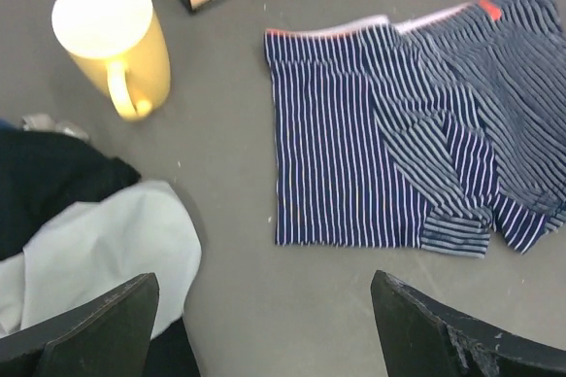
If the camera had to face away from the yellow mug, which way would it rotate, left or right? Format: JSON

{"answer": "right"}

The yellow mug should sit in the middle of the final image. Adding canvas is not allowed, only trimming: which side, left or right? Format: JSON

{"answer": "right"}

